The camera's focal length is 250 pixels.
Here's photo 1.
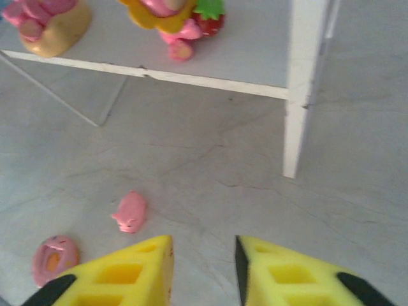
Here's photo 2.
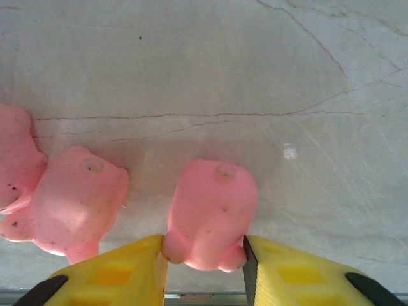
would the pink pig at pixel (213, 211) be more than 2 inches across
No
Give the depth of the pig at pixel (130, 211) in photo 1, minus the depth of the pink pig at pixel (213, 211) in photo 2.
8.3 inches
